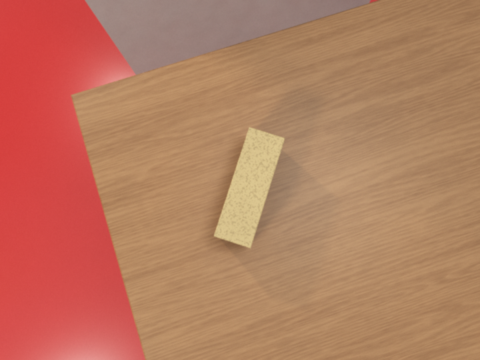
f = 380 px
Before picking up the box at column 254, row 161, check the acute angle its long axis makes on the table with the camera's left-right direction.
72 degrees
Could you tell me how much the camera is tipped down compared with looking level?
83 degrees
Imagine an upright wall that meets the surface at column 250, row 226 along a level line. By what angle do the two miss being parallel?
90 degrees
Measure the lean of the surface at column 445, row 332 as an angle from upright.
90 degrees
